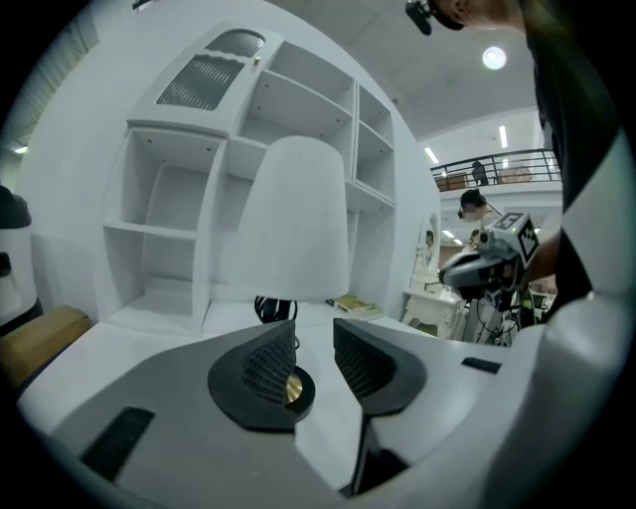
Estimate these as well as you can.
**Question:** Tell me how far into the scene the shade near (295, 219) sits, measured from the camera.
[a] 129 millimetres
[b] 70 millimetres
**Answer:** [a] 129 millimetres

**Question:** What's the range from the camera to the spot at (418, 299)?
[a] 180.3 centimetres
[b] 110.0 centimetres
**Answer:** [b] 110.0 centimetres

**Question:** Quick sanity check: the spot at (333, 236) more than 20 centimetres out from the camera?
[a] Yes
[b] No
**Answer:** [b] No

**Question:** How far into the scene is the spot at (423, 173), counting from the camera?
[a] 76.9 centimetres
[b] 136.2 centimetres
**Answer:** [b] 136.2 centimetres

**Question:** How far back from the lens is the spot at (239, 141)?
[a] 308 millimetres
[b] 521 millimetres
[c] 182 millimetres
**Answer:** [a] 308 millimetres

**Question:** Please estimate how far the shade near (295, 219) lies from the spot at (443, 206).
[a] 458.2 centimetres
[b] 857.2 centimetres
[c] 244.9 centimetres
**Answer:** [a] 458.2 centimetres

